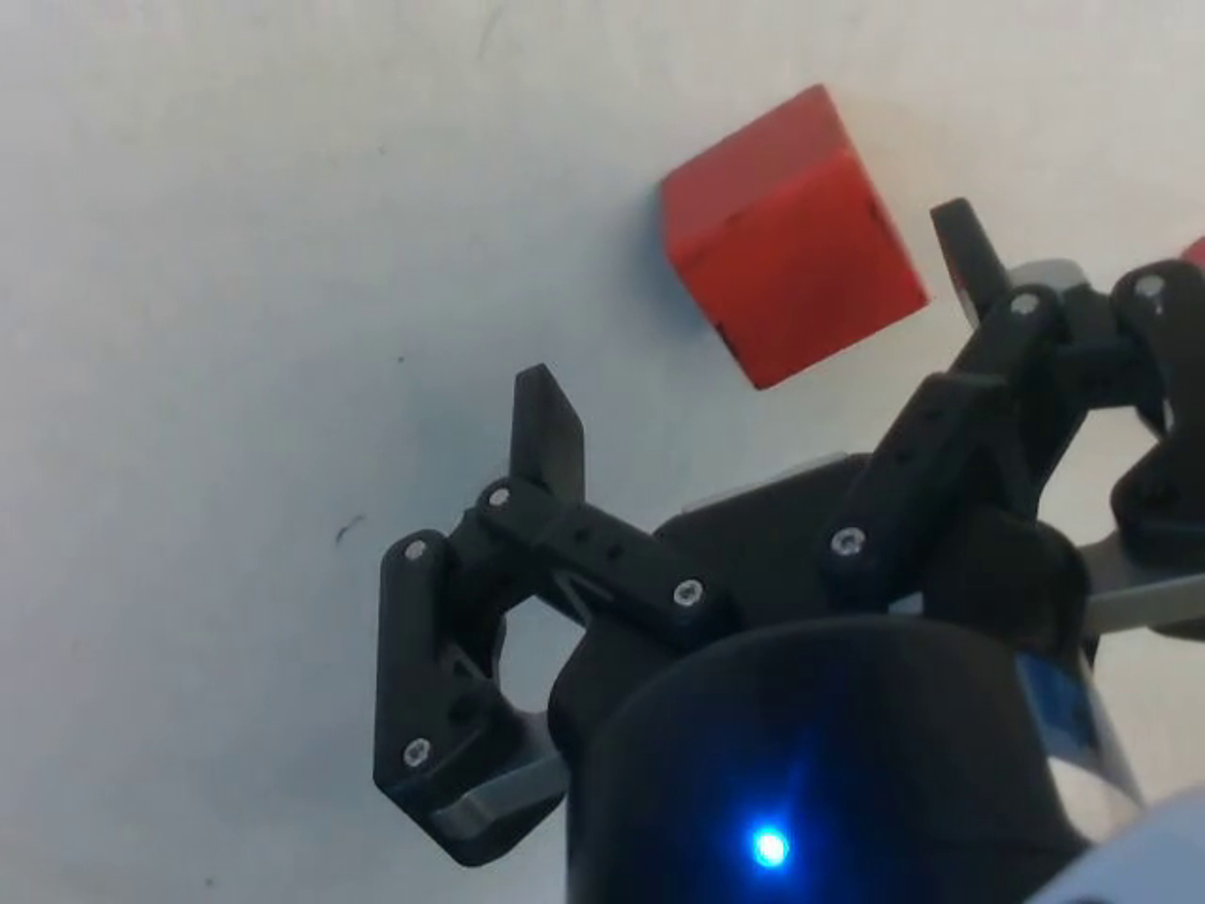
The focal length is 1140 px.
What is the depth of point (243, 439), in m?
0.371
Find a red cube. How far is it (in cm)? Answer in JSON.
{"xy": [784, 245], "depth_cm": 27.6}
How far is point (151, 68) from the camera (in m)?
0.304
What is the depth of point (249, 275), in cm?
33.7
